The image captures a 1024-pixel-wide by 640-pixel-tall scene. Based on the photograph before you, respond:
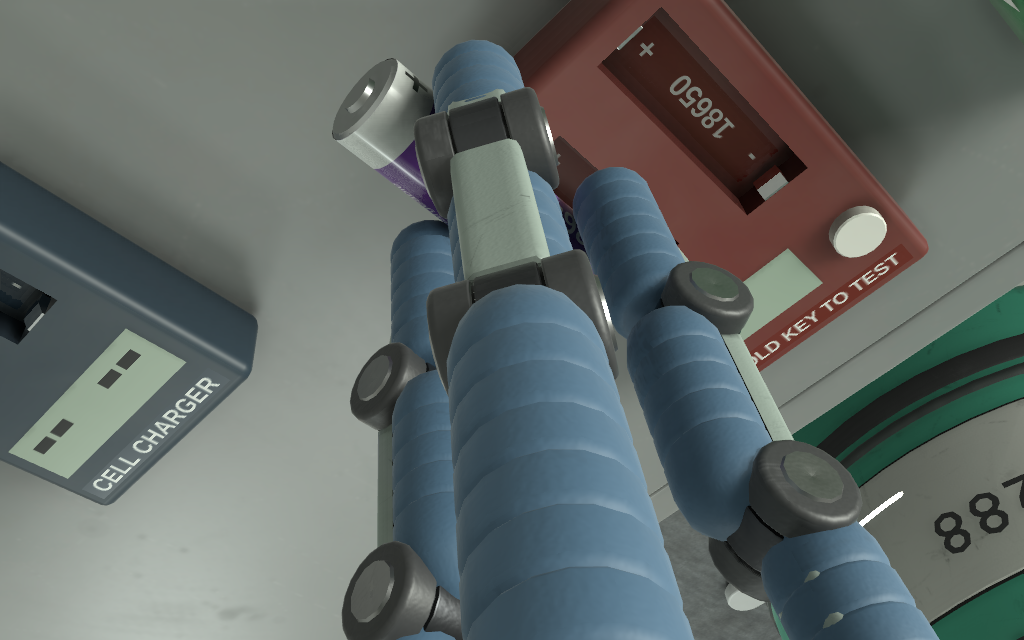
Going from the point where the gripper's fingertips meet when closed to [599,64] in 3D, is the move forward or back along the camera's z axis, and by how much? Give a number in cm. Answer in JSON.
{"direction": "forward", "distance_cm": 7.2}

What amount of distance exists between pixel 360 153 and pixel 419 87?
1.6cm

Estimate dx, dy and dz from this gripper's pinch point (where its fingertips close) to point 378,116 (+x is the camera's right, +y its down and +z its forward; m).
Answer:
(-0.023, -0.016, -0.011)

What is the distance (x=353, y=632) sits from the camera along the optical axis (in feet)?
0.417

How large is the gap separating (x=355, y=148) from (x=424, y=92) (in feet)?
0.052

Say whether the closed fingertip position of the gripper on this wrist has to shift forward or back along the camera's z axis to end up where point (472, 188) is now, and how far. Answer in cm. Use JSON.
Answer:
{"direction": "back", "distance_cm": 5.5}

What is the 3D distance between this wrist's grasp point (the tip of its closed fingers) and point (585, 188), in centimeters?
1.7

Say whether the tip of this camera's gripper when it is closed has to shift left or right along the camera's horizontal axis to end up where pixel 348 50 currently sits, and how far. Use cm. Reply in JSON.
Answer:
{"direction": "left", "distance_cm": 4.5}

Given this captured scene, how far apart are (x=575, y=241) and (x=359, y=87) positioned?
0.051 meters

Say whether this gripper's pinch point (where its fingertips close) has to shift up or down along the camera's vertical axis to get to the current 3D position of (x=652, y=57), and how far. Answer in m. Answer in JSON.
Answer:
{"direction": "up", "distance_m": 0.050}

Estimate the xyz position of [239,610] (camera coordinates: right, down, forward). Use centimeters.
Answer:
(-11.8, 12.6, 41.2)

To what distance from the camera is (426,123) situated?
132 mm

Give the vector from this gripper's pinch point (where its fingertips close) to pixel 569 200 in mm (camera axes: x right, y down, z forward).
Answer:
(16, -16, 103)

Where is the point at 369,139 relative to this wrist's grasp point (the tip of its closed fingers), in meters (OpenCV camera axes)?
(-0.025, -0.012, -0.008)

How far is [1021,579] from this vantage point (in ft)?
1.492

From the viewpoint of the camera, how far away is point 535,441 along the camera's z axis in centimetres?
7.3

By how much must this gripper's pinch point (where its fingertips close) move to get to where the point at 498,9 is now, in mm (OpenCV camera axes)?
(-4, -65, 82)

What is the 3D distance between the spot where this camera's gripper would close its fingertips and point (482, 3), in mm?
104

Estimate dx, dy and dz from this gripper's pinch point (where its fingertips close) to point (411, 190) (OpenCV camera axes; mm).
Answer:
(-19, -5, 1)

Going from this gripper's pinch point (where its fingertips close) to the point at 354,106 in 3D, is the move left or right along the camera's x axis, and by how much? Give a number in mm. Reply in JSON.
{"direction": "left", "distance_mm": 28}
